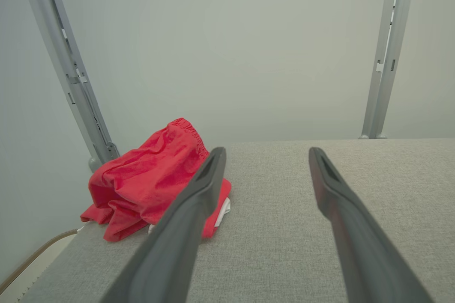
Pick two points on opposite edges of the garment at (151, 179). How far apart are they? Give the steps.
Real size ≈ 20.1 cm
Edges: (88, 220), (204, 147)
Apparent size = √((204 − 88)² + (220 − 147)²) = 137 px
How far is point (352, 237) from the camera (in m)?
0.06
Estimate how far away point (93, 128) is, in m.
0.70
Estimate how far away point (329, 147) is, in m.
0.43
